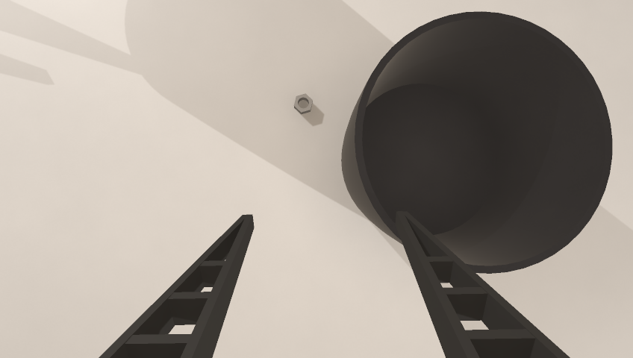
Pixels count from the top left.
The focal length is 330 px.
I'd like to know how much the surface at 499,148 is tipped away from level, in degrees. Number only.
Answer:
84
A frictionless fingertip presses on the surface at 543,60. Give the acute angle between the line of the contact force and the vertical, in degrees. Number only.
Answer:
89
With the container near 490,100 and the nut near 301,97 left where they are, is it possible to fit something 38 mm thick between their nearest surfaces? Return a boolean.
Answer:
false
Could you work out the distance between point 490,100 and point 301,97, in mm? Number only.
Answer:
101
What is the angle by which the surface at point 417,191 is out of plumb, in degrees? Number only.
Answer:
90
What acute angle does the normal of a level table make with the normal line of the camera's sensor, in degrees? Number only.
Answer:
4
